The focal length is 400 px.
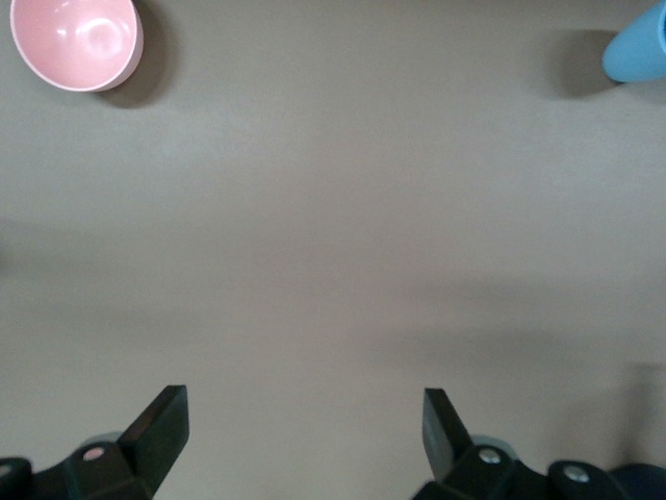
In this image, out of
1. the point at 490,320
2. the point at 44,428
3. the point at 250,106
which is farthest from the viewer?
the point at 44,428

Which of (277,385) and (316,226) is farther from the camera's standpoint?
(277,385)

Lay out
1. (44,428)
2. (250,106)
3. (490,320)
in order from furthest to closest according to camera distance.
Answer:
1. (44,428)
2. (490,320)
3. (250,106)

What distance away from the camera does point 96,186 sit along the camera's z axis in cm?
51.2

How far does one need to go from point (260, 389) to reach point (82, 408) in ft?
0.843

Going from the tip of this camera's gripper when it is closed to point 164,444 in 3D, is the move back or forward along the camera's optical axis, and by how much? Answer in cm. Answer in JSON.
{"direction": "back", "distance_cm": 3.4}

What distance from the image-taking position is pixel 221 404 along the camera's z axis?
558 millimetres

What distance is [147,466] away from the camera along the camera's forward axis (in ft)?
0.386

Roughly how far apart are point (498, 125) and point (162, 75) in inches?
16.31

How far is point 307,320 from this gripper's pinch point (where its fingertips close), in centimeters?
37.3

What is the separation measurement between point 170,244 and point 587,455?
64.1 cm

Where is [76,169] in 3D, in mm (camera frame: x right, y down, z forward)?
(-330, -105, 509)

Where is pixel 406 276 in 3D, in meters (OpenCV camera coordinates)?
(0.091, 0.032, 0.521)

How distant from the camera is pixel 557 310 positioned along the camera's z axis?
52.5 centimetres

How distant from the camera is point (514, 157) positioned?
0.494m

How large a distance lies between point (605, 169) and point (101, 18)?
0.635 m

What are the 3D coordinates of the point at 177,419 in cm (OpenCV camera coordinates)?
(-5.6, 5.9, 14.1)

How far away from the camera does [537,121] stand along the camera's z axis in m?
0.486

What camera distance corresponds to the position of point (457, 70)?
47.9 cm

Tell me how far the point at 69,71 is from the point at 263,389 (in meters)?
0.460

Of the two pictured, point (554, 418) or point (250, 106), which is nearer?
point (250, 106)

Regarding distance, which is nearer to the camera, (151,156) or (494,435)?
(151,156)

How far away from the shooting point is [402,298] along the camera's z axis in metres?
0.526

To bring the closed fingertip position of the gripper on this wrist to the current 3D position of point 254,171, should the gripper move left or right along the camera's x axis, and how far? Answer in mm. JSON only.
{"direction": "left", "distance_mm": 91}

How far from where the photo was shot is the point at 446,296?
52.5 centimetres

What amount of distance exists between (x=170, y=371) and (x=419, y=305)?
352mm

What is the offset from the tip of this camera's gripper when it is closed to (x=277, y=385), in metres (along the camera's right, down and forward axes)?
(-0.069, 0.124, 0.387)
